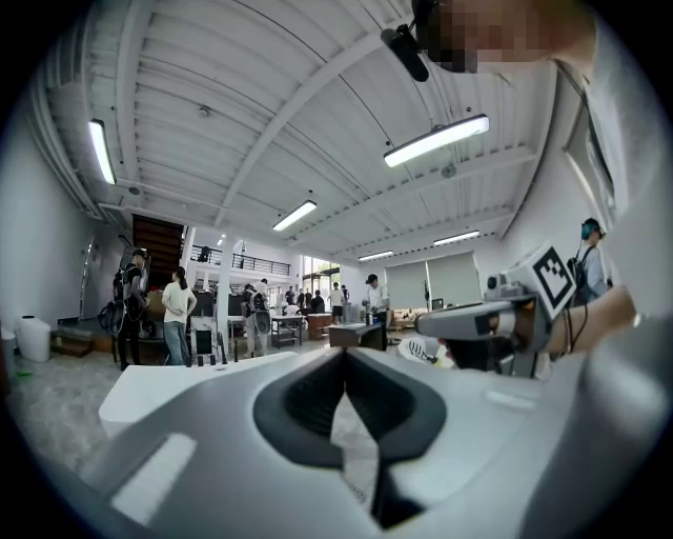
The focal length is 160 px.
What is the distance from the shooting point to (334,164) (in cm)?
189.7

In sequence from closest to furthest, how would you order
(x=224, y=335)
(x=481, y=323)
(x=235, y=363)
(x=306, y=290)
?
(x=481, y=323) < (x=235, y=363) < (x=224, y=335) < (x=306, y=290)

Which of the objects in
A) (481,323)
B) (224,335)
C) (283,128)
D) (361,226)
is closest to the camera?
(481,323)

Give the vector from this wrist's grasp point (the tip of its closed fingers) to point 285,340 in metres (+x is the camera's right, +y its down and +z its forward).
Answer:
(-1.373, 1.744, 3.505)

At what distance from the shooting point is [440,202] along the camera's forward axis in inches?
106.85

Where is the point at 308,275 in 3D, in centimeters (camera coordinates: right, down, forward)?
(-111.0, 25.3, 542.5)

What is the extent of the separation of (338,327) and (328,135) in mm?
2373

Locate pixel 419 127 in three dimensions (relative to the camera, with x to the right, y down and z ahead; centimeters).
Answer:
(86.0, -154.1, 130.3)

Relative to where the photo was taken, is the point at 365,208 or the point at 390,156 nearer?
the point at 390,156

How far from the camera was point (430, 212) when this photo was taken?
3065mm

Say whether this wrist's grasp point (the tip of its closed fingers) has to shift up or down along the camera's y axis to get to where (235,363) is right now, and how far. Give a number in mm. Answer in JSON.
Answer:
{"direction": "down", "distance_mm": 736}

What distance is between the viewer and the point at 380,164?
190.7 centimetres

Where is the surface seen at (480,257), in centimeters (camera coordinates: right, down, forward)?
(432.9, -32.9, 401.3)

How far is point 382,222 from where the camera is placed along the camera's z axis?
3.508 m

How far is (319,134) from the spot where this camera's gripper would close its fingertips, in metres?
2.039

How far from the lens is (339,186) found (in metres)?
2.341

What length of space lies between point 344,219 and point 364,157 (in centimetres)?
128.2

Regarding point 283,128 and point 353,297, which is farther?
point 353,297

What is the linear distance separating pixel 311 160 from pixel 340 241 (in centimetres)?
280.0

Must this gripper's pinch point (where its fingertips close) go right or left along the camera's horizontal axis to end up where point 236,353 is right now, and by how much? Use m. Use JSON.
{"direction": "left", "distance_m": 0.922}

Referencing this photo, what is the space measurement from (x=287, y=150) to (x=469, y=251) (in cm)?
544.2

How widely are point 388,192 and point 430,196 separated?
87.4cm

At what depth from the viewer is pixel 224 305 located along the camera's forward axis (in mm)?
2781

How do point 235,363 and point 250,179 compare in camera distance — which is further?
point 250,179

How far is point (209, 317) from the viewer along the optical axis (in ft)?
7.348

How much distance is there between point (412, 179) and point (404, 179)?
0.441ft

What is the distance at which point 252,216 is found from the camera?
115.37 inches
